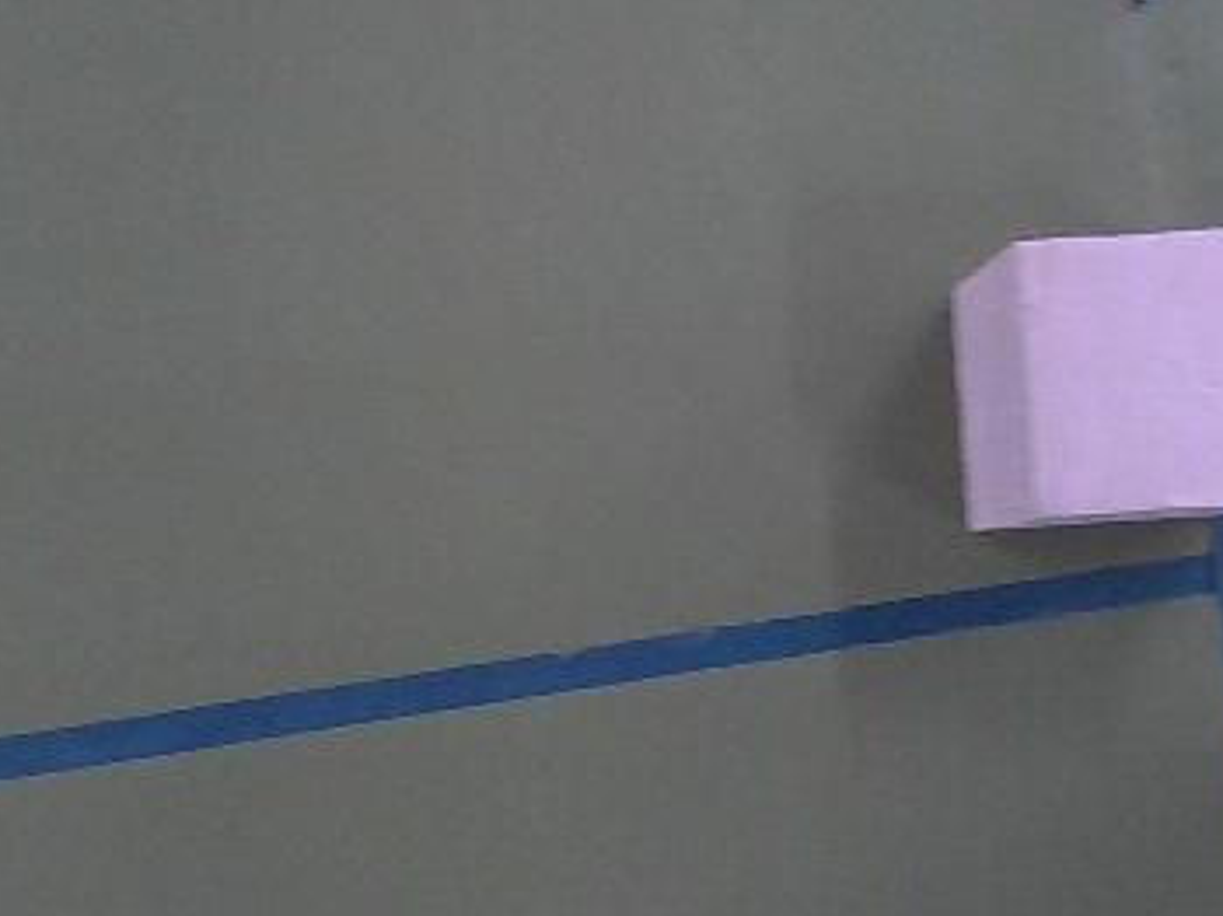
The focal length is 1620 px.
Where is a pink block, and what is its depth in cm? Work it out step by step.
Location: (1130, 365)
Edge pixels: (1126, 237), (1146, 516)
Size in pixels = sqrt((1146 - 1126)**2 + (516 - 237)**2) = 280 px
Actual size ~ 5.9 cm
Distance = focal length * actual size / size in pixels = 1620 * 5.9 / 280 = 34.1 cm
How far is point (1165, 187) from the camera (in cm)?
40.8
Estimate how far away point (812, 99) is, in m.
0.403
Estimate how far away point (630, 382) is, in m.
0.393
